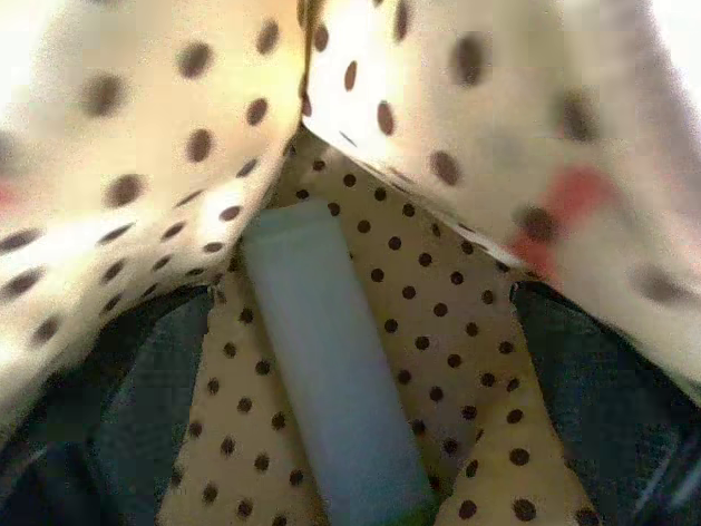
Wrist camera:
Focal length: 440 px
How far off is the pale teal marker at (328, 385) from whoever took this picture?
Approximately 102 mm.
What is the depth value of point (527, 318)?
Approximately 94 mm.
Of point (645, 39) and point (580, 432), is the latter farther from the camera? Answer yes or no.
Yes.
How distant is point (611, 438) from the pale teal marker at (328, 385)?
Approximately 56 mm.
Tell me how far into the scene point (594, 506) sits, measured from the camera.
Approximately 73 mm.
